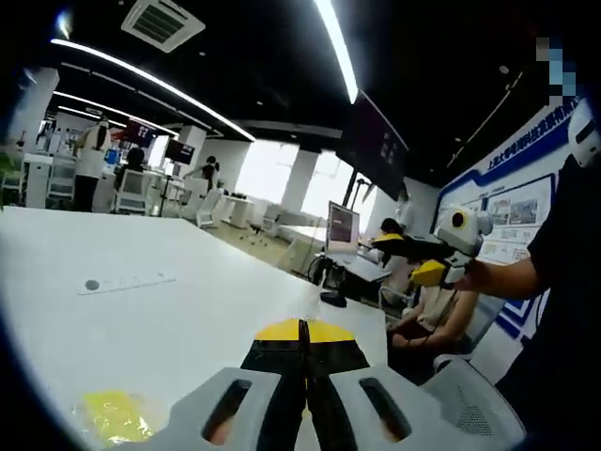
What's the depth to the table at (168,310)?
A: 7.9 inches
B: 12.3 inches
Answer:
B
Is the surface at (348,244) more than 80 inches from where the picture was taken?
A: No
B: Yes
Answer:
A
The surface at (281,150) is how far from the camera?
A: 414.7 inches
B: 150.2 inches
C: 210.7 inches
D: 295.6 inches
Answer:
C
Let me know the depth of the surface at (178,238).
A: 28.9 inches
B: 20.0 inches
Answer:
A
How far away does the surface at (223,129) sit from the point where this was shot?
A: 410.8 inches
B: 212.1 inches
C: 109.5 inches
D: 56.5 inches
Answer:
B
